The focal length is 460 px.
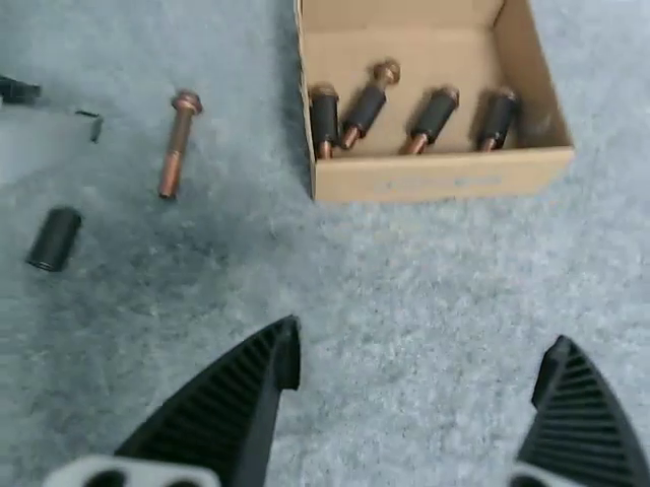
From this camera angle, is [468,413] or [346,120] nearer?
[468,413]

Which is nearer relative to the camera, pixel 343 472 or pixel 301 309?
pixel 343 472

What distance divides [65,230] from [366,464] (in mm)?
216

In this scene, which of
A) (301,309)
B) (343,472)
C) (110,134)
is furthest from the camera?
(110,134)

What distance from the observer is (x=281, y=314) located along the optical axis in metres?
0.270

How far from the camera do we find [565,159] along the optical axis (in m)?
0.267

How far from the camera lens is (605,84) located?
13.76 inches

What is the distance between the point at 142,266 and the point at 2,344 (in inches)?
3.29

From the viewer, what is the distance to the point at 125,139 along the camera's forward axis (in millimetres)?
303

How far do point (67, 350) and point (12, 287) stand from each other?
5.1 cm

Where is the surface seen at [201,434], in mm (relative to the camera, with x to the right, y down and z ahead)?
(-25, 35, 84)

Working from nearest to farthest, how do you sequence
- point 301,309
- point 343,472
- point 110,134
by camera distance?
point 343,472 < point 301,309 < point 110,134

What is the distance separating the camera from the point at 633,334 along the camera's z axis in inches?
11.10

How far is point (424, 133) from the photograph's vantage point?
30.4 centimetres

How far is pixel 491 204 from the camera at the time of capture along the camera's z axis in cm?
30.6

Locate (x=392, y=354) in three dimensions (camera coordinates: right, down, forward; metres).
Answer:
(0.033, 0.065, 0.267)

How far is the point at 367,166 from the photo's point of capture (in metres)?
0.253

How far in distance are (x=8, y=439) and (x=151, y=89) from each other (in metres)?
0.228

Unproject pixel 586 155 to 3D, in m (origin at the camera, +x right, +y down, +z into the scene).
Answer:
(0.177, -0.062, 0.326)

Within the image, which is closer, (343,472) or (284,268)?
(343,472)

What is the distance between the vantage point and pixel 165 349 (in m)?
0.258

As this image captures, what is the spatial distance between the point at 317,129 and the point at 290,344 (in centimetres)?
20.5

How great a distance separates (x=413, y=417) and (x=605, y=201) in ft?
0.647
